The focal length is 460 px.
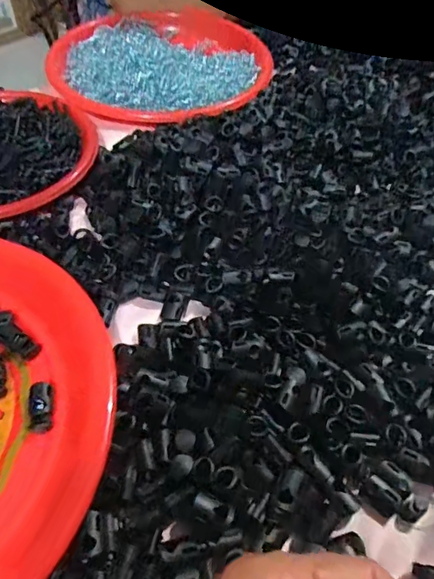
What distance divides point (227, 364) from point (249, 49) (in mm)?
390

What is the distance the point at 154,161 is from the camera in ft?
1.140

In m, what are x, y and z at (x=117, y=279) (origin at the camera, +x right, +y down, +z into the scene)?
(-0.066, -0.006, 0.306)

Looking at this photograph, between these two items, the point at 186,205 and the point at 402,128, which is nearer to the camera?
the point at 186,205

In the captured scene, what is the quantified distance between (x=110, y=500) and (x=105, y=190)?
0.727 ft

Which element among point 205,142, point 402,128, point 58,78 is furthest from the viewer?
point 58,78

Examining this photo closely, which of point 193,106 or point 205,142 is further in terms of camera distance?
point 193,106

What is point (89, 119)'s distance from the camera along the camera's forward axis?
41.5 centimetres

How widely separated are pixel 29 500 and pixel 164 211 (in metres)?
0.195

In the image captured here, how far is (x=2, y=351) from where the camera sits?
0.929 feet

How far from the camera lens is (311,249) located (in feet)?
1.045

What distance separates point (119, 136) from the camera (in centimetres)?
40.9

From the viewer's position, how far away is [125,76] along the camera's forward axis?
0.443m

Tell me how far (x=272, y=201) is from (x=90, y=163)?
0.499 ft

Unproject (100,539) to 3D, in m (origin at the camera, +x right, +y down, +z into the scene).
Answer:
(-0.053, 0.115, 0.212)

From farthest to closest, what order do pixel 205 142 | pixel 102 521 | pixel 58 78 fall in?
1. pixel 58 78
2. pixel 205 142
3. pixel 102 521

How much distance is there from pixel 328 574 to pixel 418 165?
1.055ft

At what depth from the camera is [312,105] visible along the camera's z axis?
0.406m

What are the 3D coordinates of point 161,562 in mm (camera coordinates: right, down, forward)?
(-25, 126, 213)

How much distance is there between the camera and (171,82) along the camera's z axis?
17.31 inches

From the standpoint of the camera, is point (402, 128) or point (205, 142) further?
point (402, 128)

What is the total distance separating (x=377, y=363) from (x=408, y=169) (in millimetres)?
185

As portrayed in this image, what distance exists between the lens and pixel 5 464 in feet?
0.812
